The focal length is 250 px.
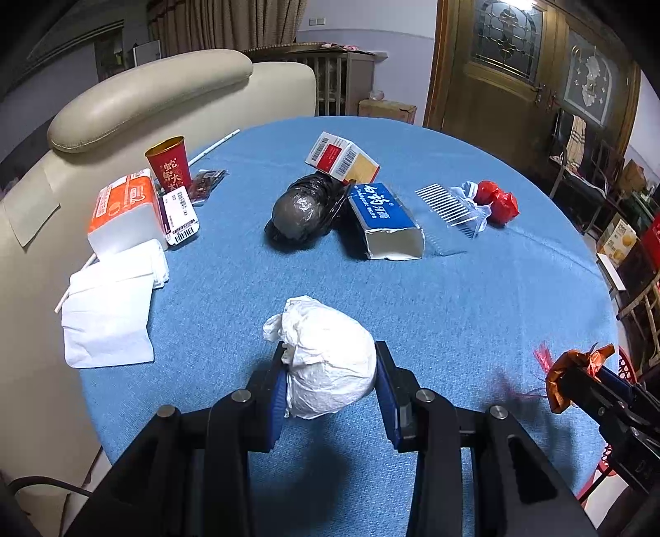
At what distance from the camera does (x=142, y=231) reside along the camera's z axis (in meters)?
0.216

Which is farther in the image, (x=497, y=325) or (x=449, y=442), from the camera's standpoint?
(x=497, y=325)

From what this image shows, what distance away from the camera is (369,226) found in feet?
0.717

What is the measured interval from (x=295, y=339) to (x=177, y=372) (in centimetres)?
14.2

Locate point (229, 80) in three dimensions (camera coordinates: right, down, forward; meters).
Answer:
(-0.240, -0.488, 0.428)

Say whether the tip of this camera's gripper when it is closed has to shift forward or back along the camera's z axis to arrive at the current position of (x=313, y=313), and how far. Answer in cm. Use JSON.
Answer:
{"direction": "back", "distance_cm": 2.9}

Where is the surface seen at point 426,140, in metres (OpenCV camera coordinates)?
(0.230, -0.337, 0.495)

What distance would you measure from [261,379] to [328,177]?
0.236 meters

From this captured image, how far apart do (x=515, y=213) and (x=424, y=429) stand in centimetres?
32.7

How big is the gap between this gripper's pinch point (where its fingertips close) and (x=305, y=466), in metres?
0.084

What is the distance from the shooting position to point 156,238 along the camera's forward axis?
232 millimetres

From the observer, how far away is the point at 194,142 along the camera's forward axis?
1.489ft

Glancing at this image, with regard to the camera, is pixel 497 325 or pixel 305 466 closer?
pixel 305 466

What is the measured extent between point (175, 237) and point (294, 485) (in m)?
0.267

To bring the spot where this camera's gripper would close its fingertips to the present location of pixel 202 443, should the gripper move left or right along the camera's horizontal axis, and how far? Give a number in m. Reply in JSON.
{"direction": "left", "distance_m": 0.040}

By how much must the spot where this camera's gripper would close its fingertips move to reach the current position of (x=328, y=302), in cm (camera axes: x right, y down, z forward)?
(0.0, -1.9, 8.3)

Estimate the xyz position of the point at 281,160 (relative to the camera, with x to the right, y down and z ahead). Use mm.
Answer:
(-82, -212, 394)

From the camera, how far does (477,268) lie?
24.0 centimetres

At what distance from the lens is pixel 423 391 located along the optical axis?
7.9 centimetres

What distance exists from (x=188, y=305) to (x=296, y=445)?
154 millimetres

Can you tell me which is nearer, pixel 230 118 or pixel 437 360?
pixel 437 360

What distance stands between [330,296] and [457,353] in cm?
11.8

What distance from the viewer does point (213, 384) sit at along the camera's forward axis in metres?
0.165

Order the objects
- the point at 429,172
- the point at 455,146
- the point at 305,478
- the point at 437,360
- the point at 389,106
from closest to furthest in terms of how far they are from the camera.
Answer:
the point at 305,478, the point at 437,360, the point at 429,172, the point at 455,146, the point at 389,106

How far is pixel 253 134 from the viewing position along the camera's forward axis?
0.502 metres

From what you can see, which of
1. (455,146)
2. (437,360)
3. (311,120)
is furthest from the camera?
(311,120)

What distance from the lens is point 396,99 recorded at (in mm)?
1944
